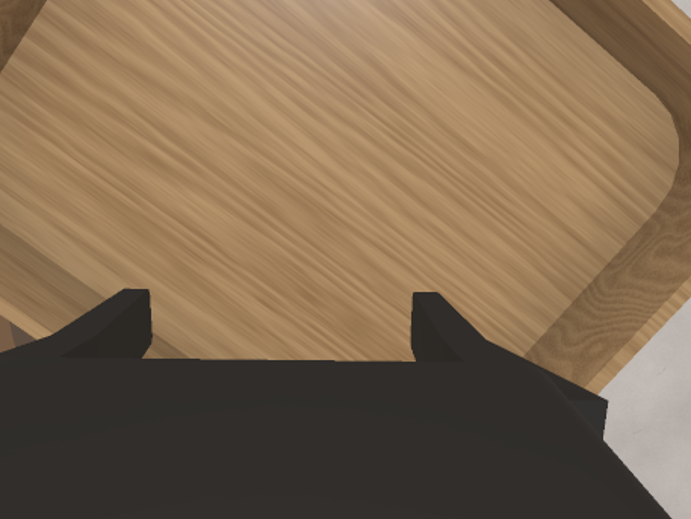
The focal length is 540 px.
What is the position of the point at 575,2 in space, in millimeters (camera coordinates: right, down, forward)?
(96, -108, 228)

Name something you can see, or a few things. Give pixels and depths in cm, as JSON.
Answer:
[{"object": "bin", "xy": [315, 103], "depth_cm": 24.7}]

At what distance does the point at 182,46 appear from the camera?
0.24 meters

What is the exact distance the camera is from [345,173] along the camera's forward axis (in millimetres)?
256

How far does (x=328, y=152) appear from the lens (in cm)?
25.3

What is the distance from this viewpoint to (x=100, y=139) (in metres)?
0.25

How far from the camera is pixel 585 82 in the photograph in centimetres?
25.1

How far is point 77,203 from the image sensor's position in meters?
0.25

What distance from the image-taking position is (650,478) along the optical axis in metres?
0.31

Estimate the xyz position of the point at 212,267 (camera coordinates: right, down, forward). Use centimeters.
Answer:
(-6.5, 0.3, 26.4)

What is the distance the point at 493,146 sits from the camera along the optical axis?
25.6cm
